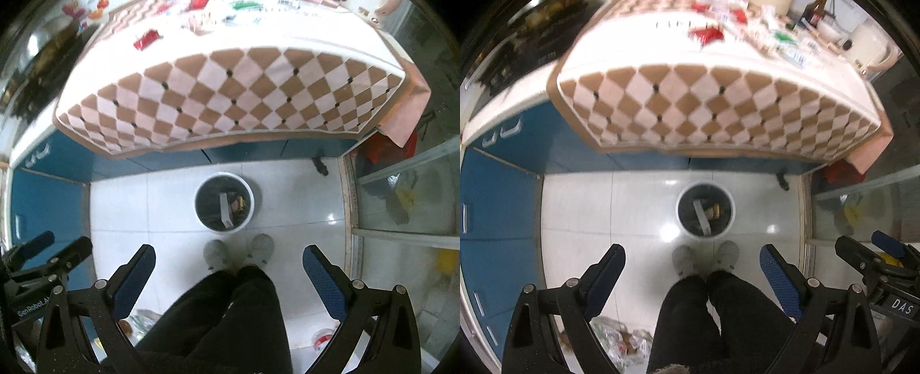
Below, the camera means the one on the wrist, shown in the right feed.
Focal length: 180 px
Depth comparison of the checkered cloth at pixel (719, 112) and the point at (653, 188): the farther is the point at (653, 188).
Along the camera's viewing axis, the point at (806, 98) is 26.3 cm out.
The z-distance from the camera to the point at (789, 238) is 96.7 cm.
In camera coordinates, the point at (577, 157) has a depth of 66.9 cm.
